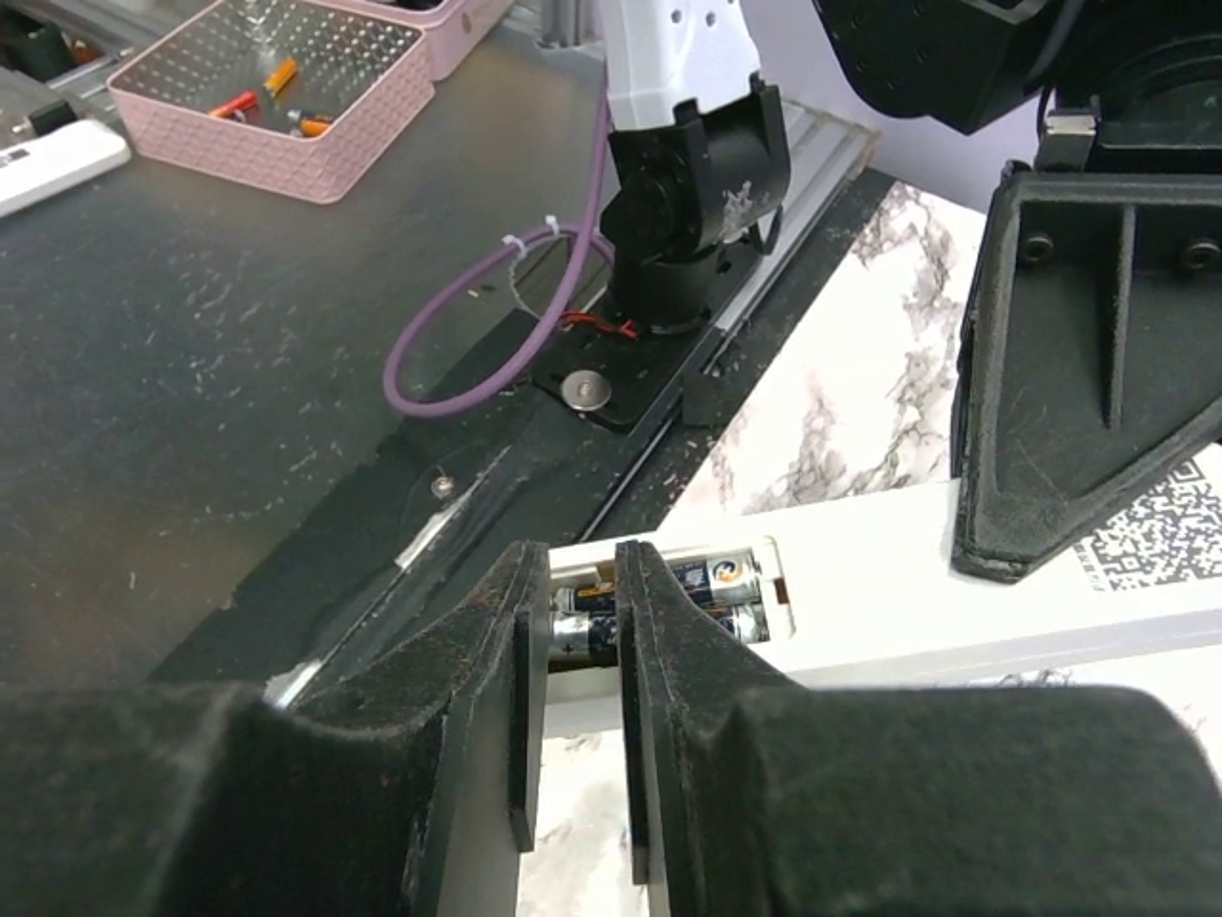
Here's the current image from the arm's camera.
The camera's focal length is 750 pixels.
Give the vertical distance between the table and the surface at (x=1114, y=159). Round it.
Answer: It's 0.26 meters up.
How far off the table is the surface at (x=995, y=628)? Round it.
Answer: Its height is 0.23 meters.
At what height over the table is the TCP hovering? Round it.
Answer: I'd estimate 0.21 meters.
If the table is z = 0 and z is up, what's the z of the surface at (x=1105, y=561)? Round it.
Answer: Its height is 0.23 meters.
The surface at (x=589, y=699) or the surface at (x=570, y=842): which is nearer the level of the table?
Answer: The surface at (x=570, y=842) is lower.
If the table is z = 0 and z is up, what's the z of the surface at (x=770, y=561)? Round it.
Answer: Its height is 0.22 meters.
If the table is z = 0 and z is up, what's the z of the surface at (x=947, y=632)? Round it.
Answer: It's 0.22 meters up.
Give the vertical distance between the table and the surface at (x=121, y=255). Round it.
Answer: It's 0.00 meters up.
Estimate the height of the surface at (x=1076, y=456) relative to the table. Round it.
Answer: Its height is 0.24 meters.
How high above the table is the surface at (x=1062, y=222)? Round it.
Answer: It's 0.25 meters up.
